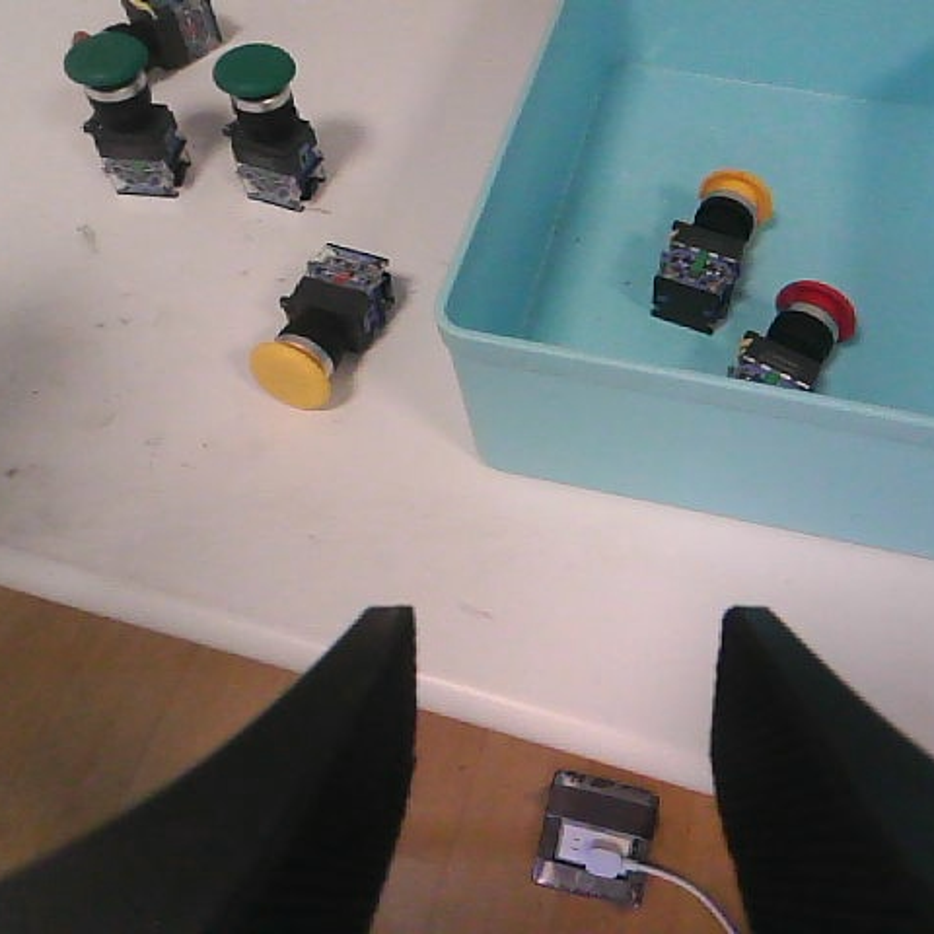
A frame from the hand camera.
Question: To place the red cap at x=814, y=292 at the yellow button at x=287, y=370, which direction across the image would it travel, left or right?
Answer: left

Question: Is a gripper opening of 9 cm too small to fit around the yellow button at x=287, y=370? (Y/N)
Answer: N

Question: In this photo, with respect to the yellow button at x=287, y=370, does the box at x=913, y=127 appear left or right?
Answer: right

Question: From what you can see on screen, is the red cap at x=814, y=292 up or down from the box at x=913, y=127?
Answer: down

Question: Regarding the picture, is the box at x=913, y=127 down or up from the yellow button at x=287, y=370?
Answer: up

